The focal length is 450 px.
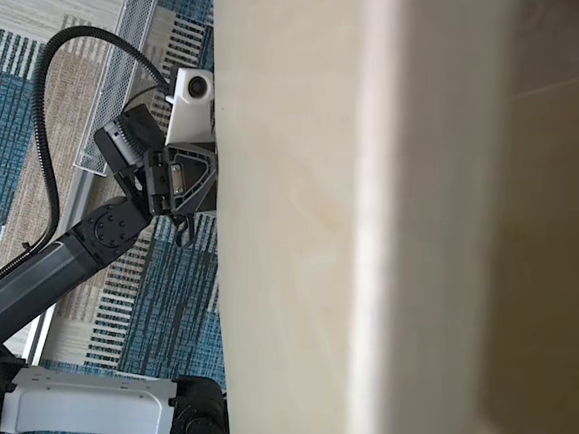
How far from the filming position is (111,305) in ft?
2.95

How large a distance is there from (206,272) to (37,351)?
0.33 meters

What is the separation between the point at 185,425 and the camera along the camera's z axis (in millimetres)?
568

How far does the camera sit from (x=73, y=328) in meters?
0.88

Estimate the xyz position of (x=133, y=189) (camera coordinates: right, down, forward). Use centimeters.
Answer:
(-17.6, -2.9, 51.6)

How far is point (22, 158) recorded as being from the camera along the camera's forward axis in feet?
2.81

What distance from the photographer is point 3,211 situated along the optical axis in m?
0.85

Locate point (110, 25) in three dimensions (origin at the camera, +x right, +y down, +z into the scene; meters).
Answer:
(-0.350, -0.351, 0.890)

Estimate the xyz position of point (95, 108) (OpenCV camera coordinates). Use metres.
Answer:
(-0.373, -0.196, 0.877)

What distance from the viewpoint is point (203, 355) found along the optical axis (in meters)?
0.95

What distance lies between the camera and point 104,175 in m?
0.87

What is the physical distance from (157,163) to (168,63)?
0.53 metres

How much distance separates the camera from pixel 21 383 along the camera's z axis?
530 mm

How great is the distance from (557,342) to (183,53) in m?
0.87

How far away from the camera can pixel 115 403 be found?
21.71 inches

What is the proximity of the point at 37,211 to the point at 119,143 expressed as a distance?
1.512ft
